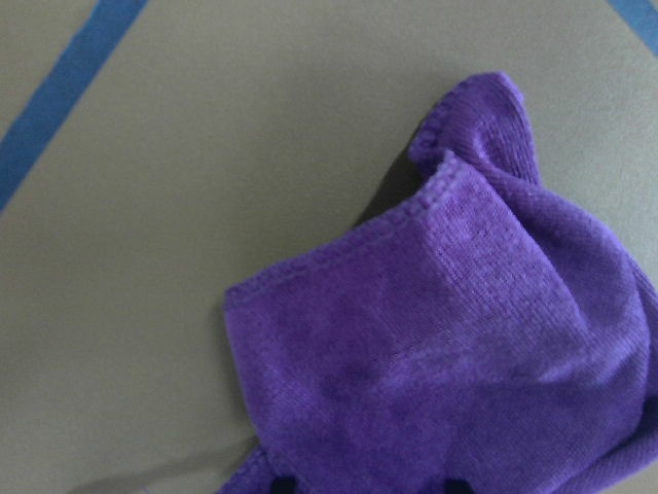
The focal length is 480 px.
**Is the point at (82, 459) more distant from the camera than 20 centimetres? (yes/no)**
No

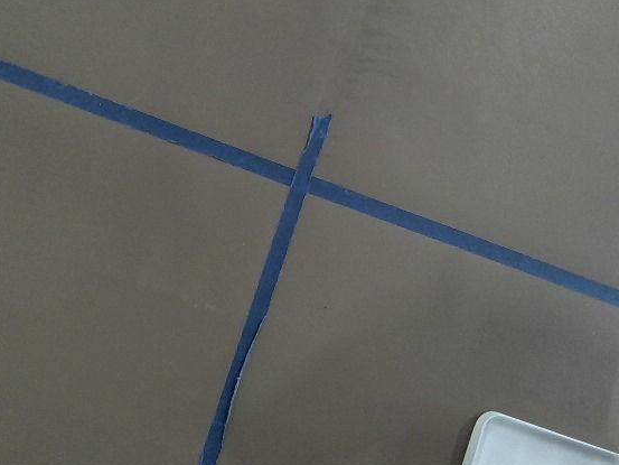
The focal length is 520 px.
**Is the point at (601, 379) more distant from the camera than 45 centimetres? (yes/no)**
No

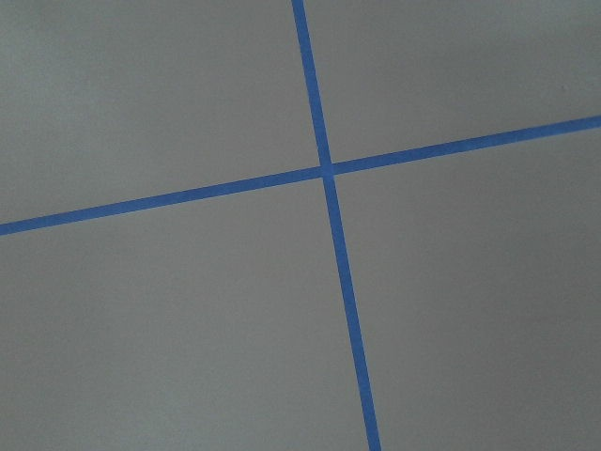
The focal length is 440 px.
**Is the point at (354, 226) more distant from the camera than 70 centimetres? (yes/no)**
No

